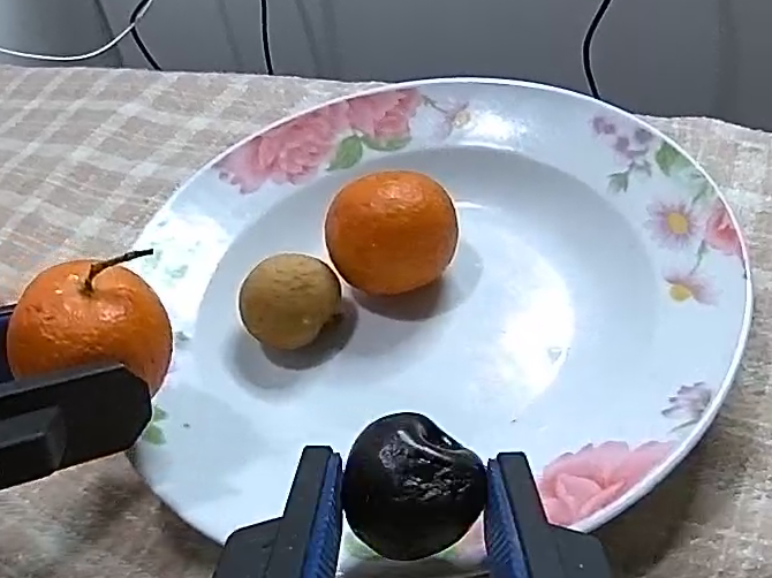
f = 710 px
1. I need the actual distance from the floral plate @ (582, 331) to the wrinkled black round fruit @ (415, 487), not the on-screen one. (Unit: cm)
9.2
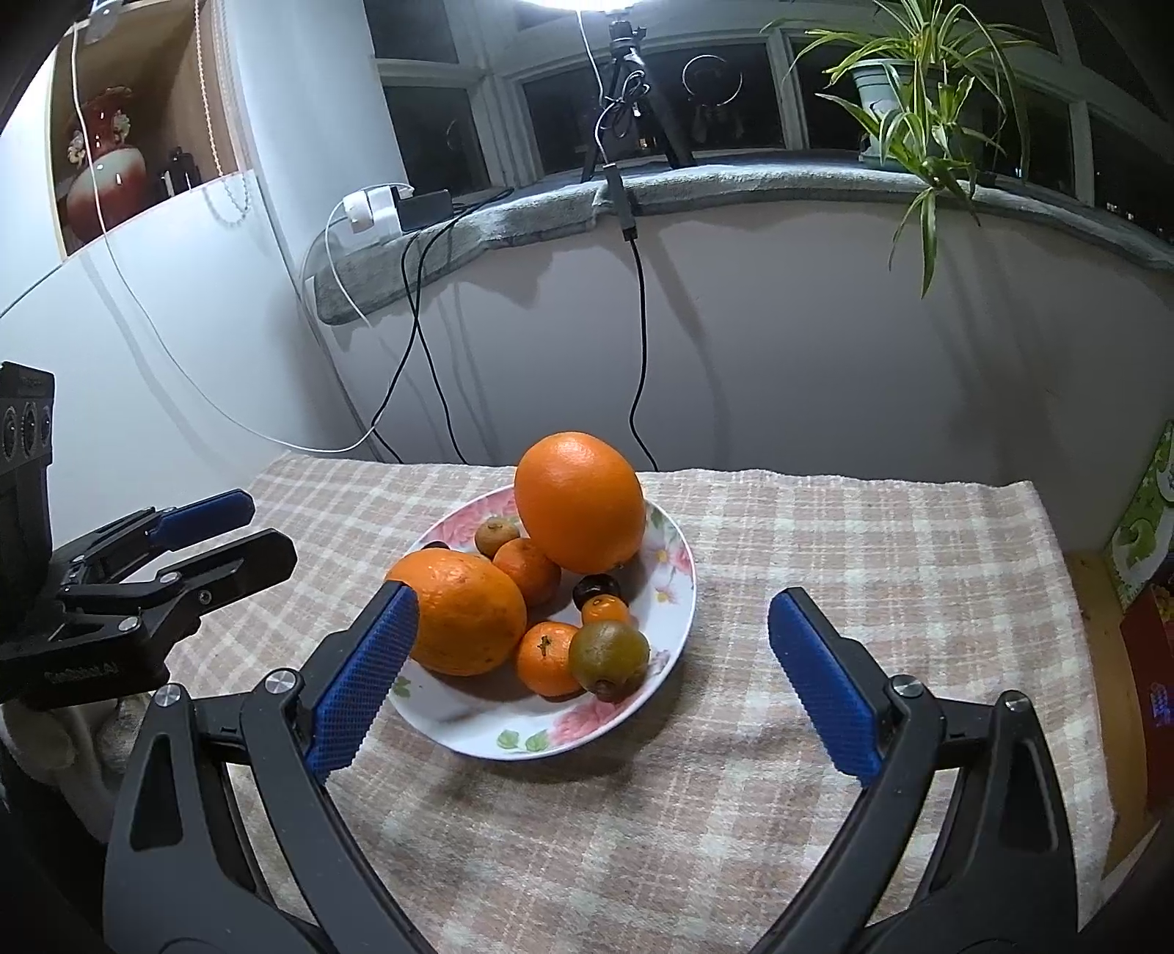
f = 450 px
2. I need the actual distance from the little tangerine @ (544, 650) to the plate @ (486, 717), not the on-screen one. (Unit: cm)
4.8
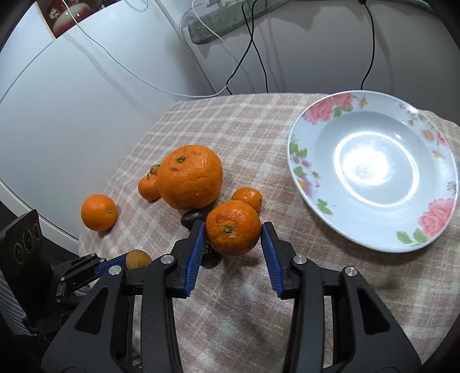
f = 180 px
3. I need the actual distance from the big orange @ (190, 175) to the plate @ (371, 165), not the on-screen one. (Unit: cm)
17.2
